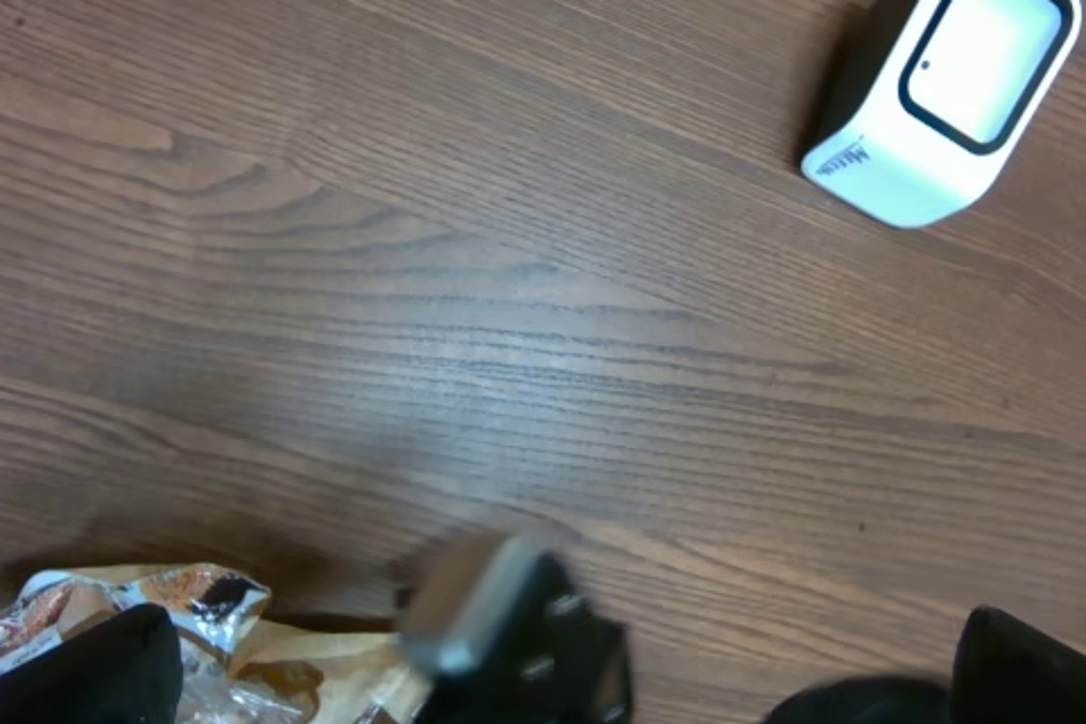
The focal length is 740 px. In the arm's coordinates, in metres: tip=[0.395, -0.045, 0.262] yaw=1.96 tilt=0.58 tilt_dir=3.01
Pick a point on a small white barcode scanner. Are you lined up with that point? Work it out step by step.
Small white barcode scanner: pixel (958, 48)
Spot straight below the gripper: (381, 476)
Error right in the picture ≈ 0.268 m
Error up in the picture ≈ 0.215 m
Picture right, in the arm's axes = (cos(yaw), sin(yaw)) = (cos(1.96), sin(1.96)) = (-0.379, 0.925)
Picture up, in the arm's axes = (-sin(yaw), cos(yaw)) = (-0.925, -0.379)
Move = error right * picture right + error up * picture up = 0.268 * (-0.379, 0.925) + 0.215 * (-0.925, -0.379) = (-0.300, 0.166) m
Goal = tip + move = (0.395, -0.045) + (-0.300, 0.166) = (0.095, 0.121) m
Distance to move = sqrt((-0.300)^2 + 0.166^2) = 0.343 m
Lined up (within 0.02 m)? 0.343 >= 0.02, so no
